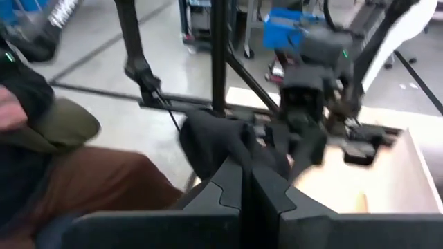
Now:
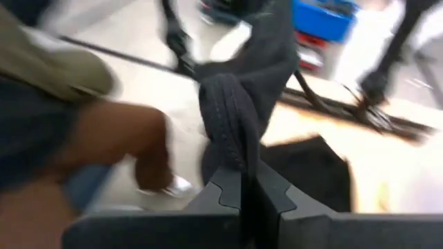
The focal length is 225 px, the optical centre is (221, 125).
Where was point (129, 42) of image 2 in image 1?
[115, 80]
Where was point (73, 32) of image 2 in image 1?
[62, 76]
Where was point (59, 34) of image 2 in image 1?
[48, 80]
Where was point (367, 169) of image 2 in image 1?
[342, 184]
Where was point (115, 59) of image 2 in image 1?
[101, 99]
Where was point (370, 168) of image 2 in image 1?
[346, 182]
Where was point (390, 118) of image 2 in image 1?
[362, 127]
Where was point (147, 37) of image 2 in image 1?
hidden
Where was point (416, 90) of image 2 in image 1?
[401, 94]
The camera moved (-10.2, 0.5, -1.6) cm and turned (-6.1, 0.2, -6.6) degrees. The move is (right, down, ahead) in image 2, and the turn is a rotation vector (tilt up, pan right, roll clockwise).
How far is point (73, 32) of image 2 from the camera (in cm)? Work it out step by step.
Match in image 1: (62, 76)
Lens distortion: small
Without the rotation = (62, 76) rotated by (6.1, -0.2, 6.6) degrees = (64, 31)
Shift in x = 64 - 73 = -9 px, too small to triangulate
Depth ≈ 238.7 cm
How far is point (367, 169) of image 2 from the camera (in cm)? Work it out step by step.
Match in image 1: (342, 184)
Lens distortion: small
Without the rotation = (342, 184) rotated by (6.1, -0.2, 6.6) degrees = (332, 172)
Shift in x = 332 - 367 = -35 px
Pixels from centre = 332 - 221 = 111 px
Depth = (focal length · move right - pixels from centre · move ahead) / shift = (225 · (-10.2) - 111 · (-1.6)) / (-35) = (-2295 - (-177.6)) / (-35) = -2117.4 / (-35) = 60.5 cm
